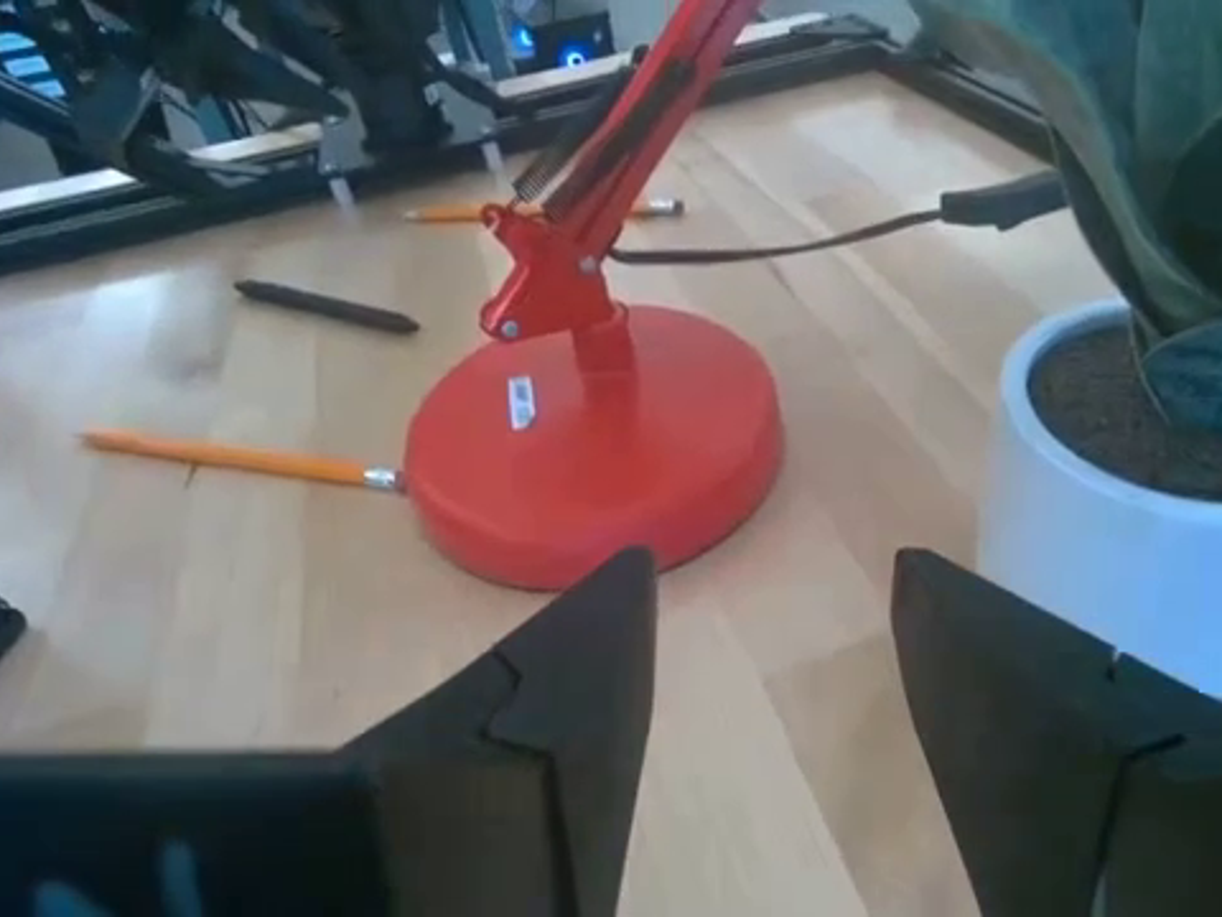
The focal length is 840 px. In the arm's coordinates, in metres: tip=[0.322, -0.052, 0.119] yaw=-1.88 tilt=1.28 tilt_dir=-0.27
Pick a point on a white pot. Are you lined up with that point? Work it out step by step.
White pot: at (1195, 520)
Where the gripper would land, going straight down: below the image
Offset right in the image ≈ 0.091 m
Offset up in the image ≈ 0.064 m
Image right, in the arm's axes = (cos(yaw), sin(yaw)) = (cos(-1.88), sin(-1.88)) = (-0.304, -0.953)
Image up, in the arm's axes = (-sin(yaw), cos(yaw)) = (0.953, -0.304)
Move = offset right · image right + offset up · image up = 0.091 · (-0.304, -0.953) + 0.064 · (0.953, -0.304) = (0.033, -0.106) m
New position = tip + move = (0.322, -0.052) + (0.033, -0.106) = (0.355, -0.158) m
Length of the move = √(0.033² + (-0.106)²) = 0.111 m
Lined up (within 0.02 m)? 0.111 ≥ 0.02, so no
